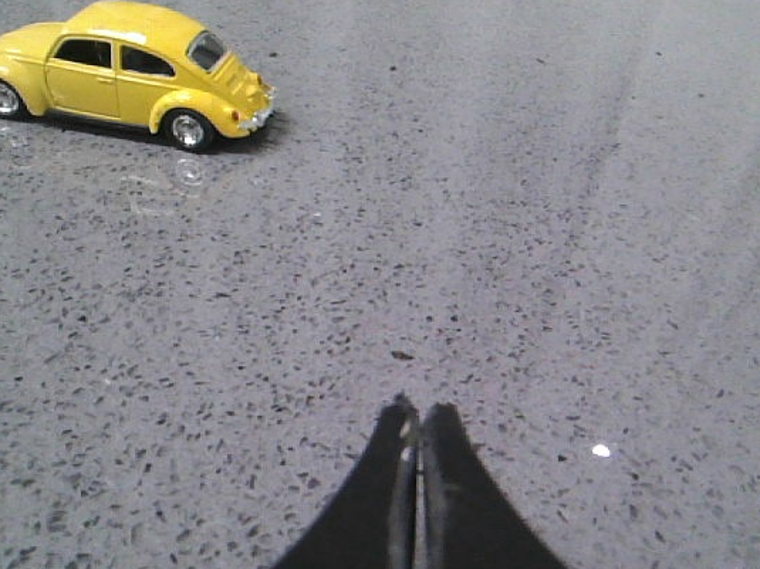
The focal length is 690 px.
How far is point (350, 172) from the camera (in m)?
0.267
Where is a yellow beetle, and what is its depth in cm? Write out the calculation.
Location: (127, 63)
Edge pixels: (114, 121), (135, 4)
Apparent size = sqrt((135 - 114)^2 + (121 - 4)^2) = 119 px
Real size: about 4.4 cm
Depth = focal length * real size / apparent size = 690 * 4.4 / 119 = 25.5 cm
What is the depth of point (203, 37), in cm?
26.2
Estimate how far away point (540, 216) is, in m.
0.261
